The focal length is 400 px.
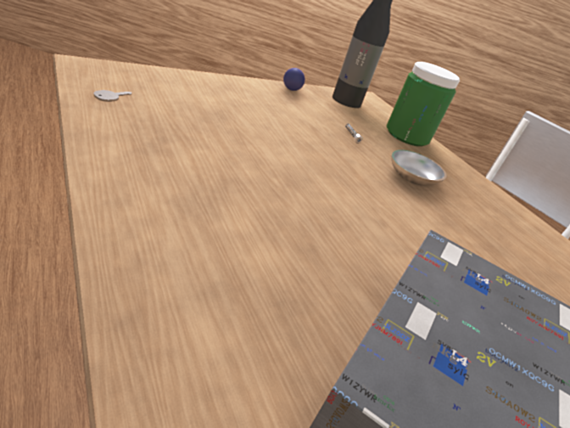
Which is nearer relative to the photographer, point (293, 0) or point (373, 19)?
point (373, 19)

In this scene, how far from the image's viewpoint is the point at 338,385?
210 mm

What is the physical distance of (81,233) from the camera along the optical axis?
0.326 metres

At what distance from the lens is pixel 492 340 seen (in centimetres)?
26.6

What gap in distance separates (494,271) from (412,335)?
130 mm

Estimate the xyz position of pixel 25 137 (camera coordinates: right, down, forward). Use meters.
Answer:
(-1.276, -0.378, 2.044)

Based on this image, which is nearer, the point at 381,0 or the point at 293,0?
the point at 381,0

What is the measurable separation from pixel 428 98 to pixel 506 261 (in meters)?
0.292

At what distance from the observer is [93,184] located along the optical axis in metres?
0.379

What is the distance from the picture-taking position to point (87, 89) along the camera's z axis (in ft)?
1.739

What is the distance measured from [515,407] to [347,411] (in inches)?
4.01

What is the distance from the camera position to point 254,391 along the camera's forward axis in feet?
0.840

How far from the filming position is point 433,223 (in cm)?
48.6

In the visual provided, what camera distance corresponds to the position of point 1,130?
6.683 ft

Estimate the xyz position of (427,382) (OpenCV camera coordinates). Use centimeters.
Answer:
(8.0, 9.5, 22.5)

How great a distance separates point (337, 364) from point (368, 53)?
575 mm
